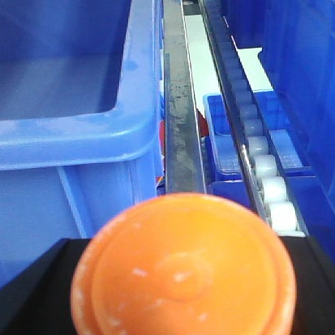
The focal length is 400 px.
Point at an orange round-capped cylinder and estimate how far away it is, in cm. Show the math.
Position in the image: (183, 284)
Endpoints: (73, 277), (295, 277)
Size in pixels = 295 − 73 = 222 px
True size ≈ 4.4 cm
Distance from the camera = focal length × true size / size in pixels = 400 × 4.4 / 222 = 7.9 cm
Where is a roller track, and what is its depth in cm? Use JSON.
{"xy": [255, 151], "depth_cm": 43.7}
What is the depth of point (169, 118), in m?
0.446
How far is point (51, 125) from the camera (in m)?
0.175
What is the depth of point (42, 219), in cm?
20.7
